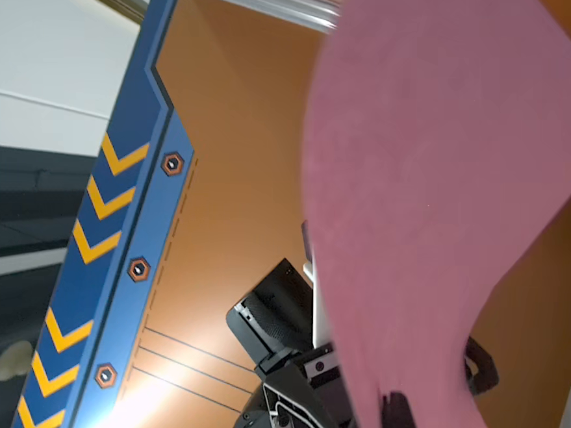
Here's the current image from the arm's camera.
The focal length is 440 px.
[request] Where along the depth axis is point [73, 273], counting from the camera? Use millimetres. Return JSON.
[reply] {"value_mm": 964}
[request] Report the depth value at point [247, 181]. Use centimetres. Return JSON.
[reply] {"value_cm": 85.9}
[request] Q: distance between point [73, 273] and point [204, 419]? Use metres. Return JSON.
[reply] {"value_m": 0.360}
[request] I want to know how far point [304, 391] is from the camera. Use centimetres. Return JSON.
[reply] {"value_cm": 26.6}
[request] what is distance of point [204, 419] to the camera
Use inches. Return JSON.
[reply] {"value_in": 35.5}
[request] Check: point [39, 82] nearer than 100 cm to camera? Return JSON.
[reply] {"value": false}
